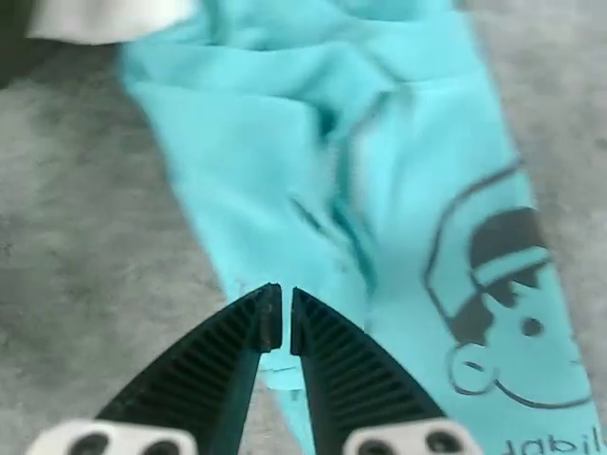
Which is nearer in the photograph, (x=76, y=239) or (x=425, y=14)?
(x=425, y=14)

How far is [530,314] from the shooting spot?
0.202m

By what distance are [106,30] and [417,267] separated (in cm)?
15.2

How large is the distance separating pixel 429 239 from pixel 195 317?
0.366 ft

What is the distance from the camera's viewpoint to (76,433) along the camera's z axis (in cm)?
7.1

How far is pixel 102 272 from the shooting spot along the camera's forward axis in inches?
7.47

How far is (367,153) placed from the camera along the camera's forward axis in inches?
6.55

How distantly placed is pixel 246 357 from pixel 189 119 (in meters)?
0.097

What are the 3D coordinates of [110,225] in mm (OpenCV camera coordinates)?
(-86, -1, 183)

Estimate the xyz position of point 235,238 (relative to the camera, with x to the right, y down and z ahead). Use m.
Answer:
(-0.031, 0.004, 0.173)

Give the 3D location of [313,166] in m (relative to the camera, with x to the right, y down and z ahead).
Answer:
(0.000, -0.024, 0.165)

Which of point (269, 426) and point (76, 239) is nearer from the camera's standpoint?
point (76, 239)

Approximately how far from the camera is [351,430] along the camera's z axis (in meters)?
0.080

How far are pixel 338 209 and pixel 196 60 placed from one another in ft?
0.254

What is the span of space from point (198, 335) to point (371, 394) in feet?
0.143

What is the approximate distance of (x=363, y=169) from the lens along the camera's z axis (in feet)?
0.553

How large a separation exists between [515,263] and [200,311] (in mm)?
145

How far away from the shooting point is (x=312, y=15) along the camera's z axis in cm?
16.0

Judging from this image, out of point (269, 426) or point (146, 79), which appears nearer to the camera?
point (146, 79)

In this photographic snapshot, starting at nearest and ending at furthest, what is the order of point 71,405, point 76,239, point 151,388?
1. point 151,388
2. point 76,239
3. point 71,405

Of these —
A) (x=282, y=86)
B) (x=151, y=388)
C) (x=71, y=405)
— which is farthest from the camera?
(x=71, y=405)

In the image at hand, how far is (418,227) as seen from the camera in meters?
0.178

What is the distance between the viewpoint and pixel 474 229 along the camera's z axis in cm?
18.5
